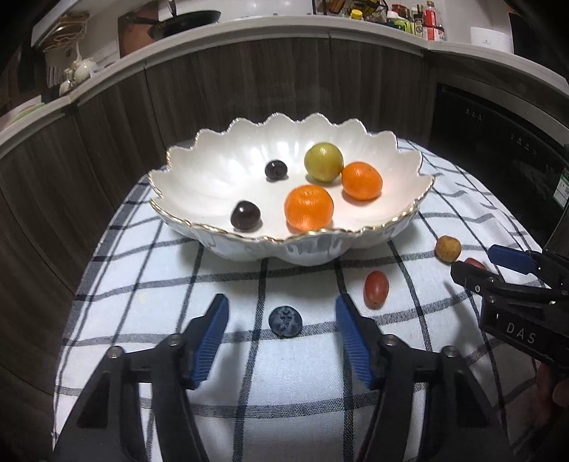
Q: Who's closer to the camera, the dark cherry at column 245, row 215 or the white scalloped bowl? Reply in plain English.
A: Between the white scalloped bowl and the dark cherry at column 245, row 215, the nearer to the camera turns out to be the dark cherry.
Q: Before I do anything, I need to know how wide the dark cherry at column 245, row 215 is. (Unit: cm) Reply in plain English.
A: Edge to edge, the dark cherry at column 245, row 215 spans 2.5 cm.
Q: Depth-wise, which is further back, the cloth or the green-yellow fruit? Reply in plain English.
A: Of the cloth and the green-yellow fruit, the one farther from the camera is the green-yellow fruit.
